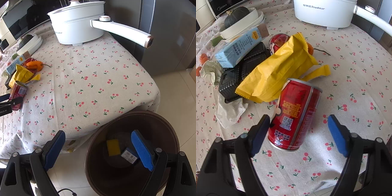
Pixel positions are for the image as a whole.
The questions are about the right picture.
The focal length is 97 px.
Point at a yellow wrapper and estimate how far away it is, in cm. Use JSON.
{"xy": [277, 71], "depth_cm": 11.9}
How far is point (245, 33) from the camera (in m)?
0.134
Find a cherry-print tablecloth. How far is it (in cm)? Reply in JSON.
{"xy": [357, 86], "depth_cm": 16.1}
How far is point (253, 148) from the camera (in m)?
0.062
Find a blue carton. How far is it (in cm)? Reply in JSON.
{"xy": [240, 47], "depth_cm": 13.1}
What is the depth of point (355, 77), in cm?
17.1
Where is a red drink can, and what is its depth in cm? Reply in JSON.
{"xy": [295, 115], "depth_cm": 10.1}
